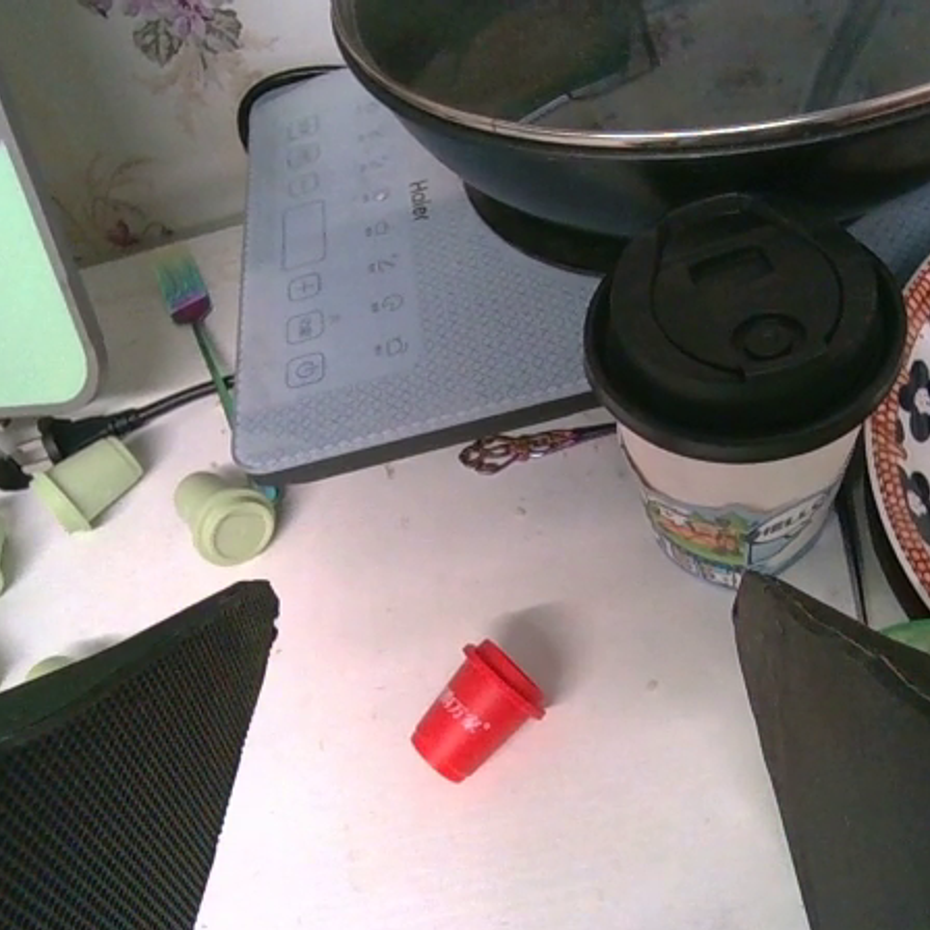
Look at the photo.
In a horizontally mirrored copy of this shot, the lidded cup sits on which side of the single red capsule near column 474, row 713, left or right?
Left.

An arrow in the image starts at the lidded cup and ends at the single red capsule near column 474, row 713. Ignoring vertical movement, which way does it point, right or left?
Left.

